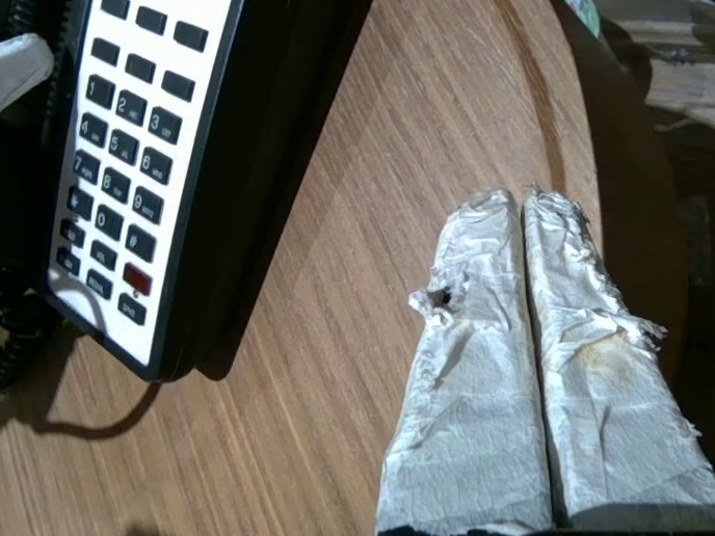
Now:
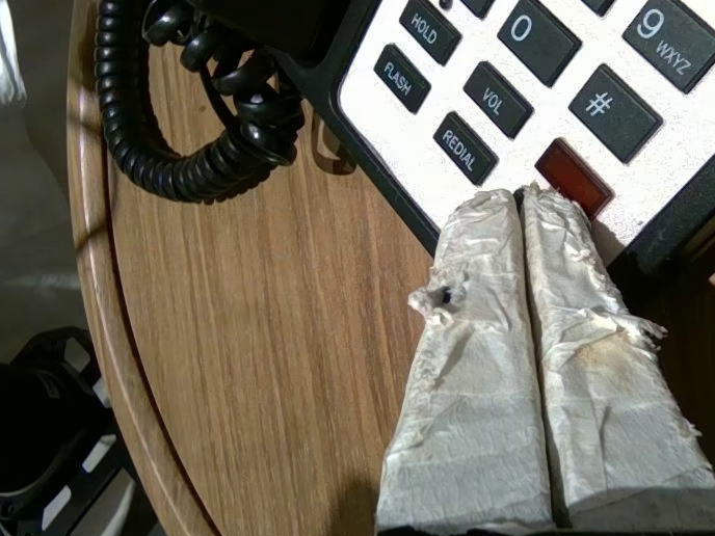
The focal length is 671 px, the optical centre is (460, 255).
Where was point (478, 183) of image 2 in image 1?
[105, 297]
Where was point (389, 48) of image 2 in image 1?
[56, 247]
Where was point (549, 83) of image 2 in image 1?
[113, 237]
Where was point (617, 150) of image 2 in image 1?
[141, 256]
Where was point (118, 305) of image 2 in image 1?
out of view
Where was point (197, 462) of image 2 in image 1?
out of view
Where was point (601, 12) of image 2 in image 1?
[120, 201]
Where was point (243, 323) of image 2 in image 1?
[48, 461]
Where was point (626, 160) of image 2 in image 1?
[145, 259]
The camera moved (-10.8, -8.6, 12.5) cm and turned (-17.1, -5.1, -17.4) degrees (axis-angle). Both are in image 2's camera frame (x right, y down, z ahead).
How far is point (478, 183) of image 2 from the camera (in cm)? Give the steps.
In image 1: (105, 297)
Lens distortion: small
Without the rotation = (105, 297) rotated by (17.1, 5.1, 17.4) degrees = (197, -3)
Disparity in x = 197 - 478 = -281 px
Pixels from centre = 197 - 460 = -263 px
Depth = (focal length * move right - pixels from centre * move ahead) / disparity = (671 * (-10.8) - (-263) * 12.5) / (-281) = (-7246.8 - (-3287.5)) / (-281) = -3959.3 / (-281) = 14.1 cm
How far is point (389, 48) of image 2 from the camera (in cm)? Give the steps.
In image 1: (56, 247)
Lens distortion: small
Without the rotation = (56, 247) rotated by (17.1, 5.1, 17.4) degrees = (158, -70)
Disparity in x = 158 - 389 = -231 px
Pixels from centre = 158 - 460 = -302 px
Depth = (focal length * move right - pixels from centre * move ahead) / disparity = (671 * (-10.8) - (-302) * 12.5) / (-231) = (-7246.8 - (-3775)) / (-231) = -3471.8 / (-231) = 15.0 cm
